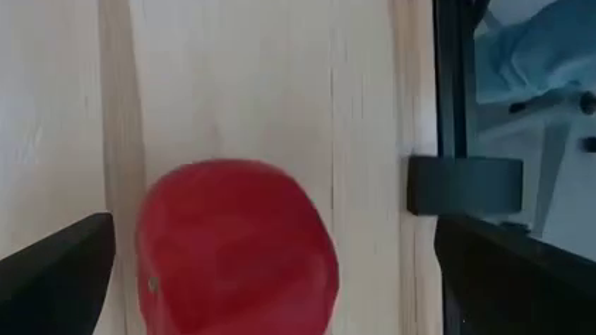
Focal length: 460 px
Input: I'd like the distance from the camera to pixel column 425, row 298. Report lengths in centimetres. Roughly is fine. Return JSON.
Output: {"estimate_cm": 21}
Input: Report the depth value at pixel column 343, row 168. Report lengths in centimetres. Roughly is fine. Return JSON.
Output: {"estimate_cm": 19}
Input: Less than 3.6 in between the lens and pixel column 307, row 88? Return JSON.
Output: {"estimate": false}
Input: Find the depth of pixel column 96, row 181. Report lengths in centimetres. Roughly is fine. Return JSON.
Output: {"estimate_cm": 15}
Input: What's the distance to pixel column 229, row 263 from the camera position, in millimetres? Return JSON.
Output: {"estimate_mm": 118}
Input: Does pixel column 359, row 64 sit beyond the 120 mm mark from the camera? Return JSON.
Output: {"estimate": true}
